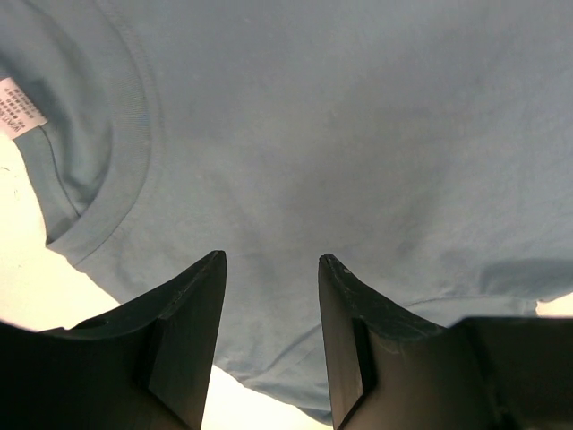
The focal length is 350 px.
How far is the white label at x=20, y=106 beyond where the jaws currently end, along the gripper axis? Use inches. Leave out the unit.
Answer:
3.3
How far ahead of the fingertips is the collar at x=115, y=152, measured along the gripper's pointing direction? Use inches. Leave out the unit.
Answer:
3.0
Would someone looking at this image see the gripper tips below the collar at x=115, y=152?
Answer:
yes
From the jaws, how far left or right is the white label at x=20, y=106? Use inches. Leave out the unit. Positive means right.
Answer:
-5.4
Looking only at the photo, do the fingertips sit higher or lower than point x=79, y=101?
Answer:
lower
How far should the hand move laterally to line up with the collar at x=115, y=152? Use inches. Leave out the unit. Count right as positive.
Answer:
-3.6
